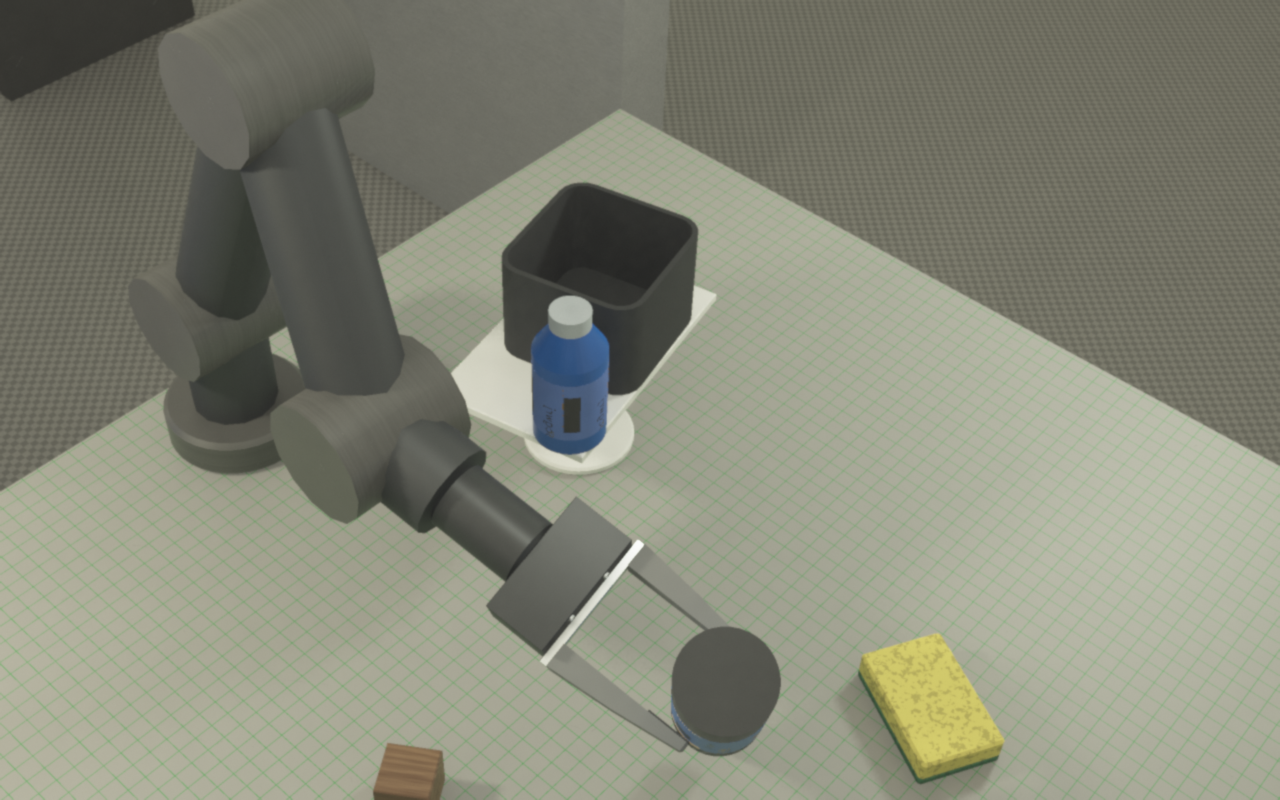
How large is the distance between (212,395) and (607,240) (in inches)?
13.11

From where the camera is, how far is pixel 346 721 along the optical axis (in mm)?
1102

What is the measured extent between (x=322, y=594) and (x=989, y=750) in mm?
497

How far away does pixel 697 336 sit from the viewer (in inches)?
55.01

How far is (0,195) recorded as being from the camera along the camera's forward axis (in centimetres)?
268.5

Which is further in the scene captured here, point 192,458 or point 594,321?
point 192,458

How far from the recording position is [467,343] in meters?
1.380

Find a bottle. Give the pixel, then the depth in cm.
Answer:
[569,379], 109.0 cm

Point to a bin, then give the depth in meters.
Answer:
(607, 268), 1.277 meters

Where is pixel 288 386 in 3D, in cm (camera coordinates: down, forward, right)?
(-1.1, 128.5, -28.7)

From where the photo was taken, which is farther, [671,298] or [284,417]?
[671,298]

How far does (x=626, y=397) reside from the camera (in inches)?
46.76

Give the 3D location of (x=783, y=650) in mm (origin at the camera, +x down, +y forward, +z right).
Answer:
(184, 1159, 106)

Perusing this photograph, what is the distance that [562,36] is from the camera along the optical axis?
2243 mm

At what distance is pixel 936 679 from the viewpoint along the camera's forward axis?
1.116 m

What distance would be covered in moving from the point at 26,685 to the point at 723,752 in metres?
0.510

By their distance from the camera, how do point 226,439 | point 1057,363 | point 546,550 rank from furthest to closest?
point 1057,363 > point 226,439 > point 546,550

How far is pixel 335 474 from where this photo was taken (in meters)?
0.987

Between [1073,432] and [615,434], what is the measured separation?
38.7cm
